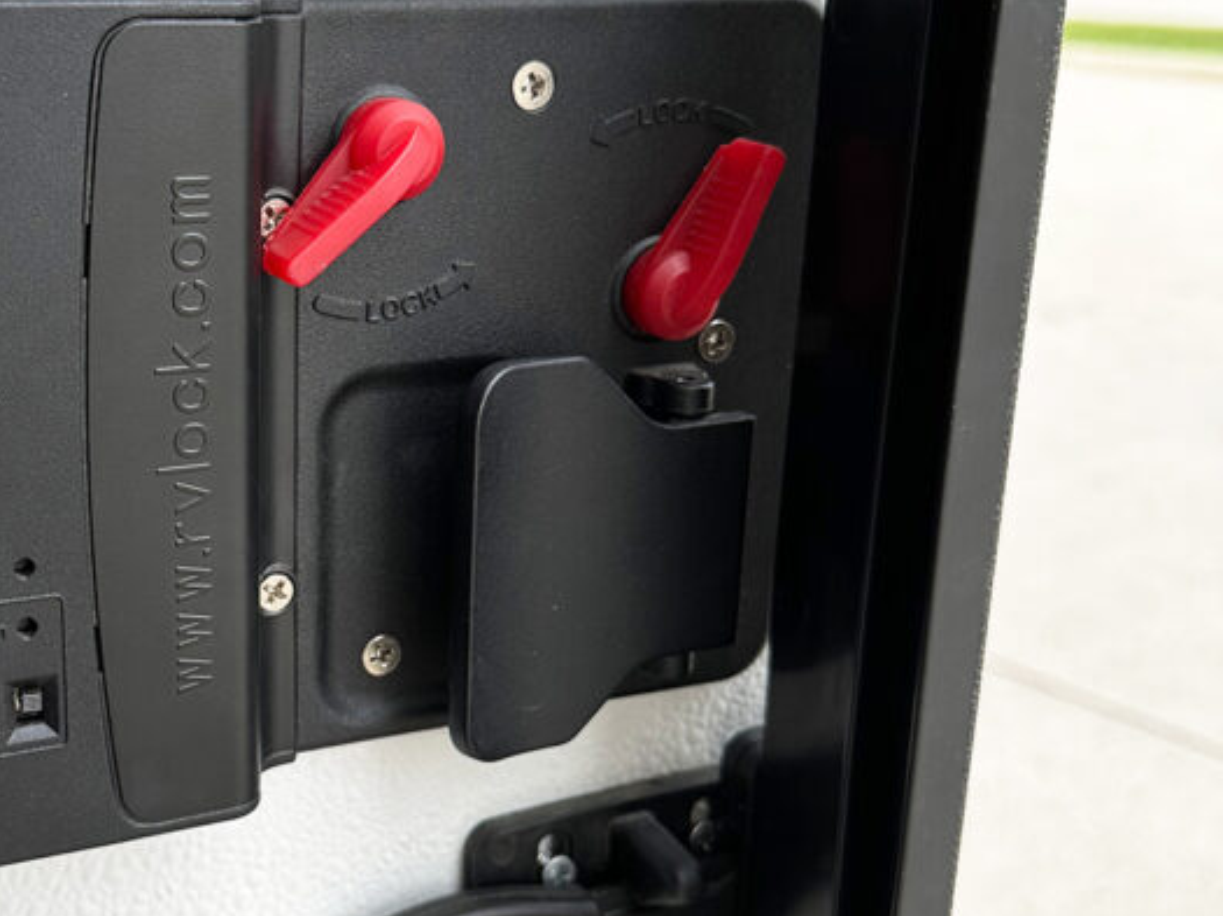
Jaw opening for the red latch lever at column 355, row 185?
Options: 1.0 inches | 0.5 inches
0.5 inches

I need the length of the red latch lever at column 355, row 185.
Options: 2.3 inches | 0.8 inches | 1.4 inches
1.4 inches

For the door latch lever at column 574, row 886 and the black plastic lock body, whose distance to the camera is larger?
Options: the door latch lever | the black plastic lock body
the door latch lever

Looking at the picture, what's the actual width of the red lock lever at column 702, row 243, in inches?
0.5 inches

